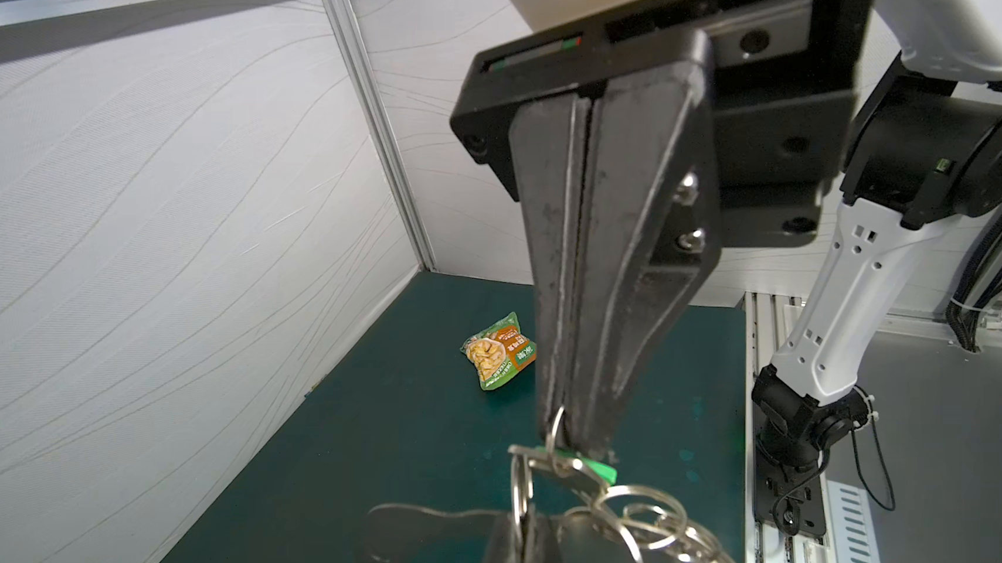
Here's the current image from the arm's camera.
1. how wide the snack packet located at (501,351) is?
Options: 6.2 cm | 3.8 cm | 10.0 cm
10.0 cm
